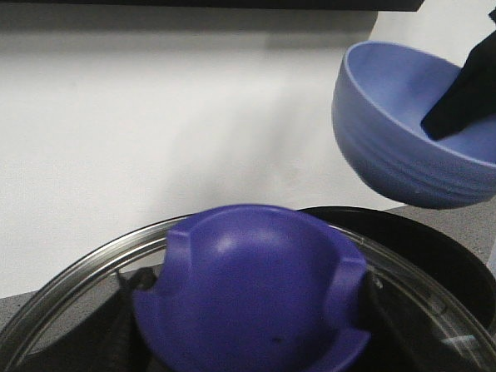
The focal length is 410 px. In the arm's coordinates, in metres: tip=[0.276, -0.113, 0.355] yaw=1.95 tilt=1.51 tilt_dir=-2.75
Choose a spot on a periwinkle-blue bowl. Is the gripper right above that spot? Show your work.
Periwinkle-blue bowl: pixel (389, 83)
Spot straight below the gripper: (251, 299)
Gap right in the image ≈ 0.113 m
Gap up in the image ≈ 0.247 m
Image right, in the arm's axes = (cos(yaw), sin(yaw)) = (cos(1.95), sin(1.95)) = (-0.370, 0.929)
Image up, in the arm's axes = (-sin(yaw), cos(yaw)) = (-0.929, -0.370)
Move = gap right × image right + gap up × image up = 0.113 × (-0.370, 0.929) + 0.247 × (-0.929, -0.370) = (-0.271, 0.014) m
Target = tip + move = (0.276, -0.113) + (-0.271, 0.014) = (0.005, -0.099) m
Distance to move = √((-0.271)² + 0.014²) = 0.271 m
Lined up (within 0.02 m)? 0.271 ≥ 0.02, so no
